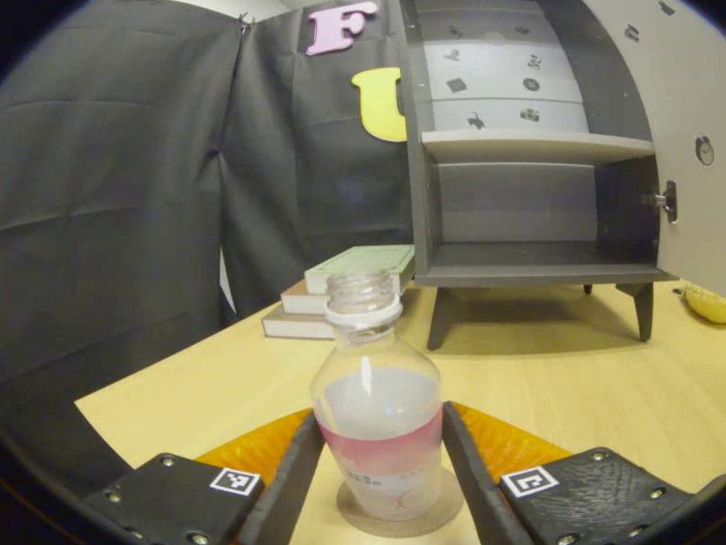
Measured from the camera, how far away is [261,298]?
1200mm

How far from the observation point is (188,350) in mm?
526

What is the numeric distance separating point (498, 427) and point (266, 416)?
32.2 cm

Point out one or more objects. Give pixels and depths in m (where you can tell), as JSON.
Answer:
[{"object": "bottle", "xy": [377, 408], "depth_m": 0.108}, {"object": "cabinet", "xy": [525, 118], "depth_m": 0.528}, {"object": "coaster", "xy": [402, 525]}, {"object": "bench", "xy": [581, 380], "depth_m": 0.306}]

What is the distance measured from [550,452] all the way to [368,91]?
1.088 meters

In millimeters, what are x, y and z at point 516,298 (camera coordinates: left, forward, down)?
(-359, 635, 73)

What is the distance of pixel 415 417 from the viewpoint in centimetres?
10.9

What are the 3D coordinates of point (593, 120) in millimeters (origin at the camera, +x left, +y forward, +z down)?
(-506, 427, -381)

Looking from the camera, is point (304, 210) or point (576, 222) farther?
point (304, 210)

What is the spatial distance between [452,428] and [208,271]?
1134 millimetres

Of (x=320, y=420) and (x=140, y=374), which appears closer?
(x=320, y=420)

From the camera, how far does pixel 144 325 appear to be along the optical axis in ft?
2.576

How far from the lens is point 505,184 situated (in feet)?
1.839

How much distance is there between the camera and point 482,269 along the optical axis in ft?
1.298

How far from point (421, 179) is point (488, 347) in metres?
0.320

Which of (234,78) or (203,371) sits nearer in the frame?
(203,371)

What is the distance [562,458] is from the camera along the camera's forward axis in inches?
2.82

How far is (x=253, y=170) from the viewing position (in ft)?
3.334
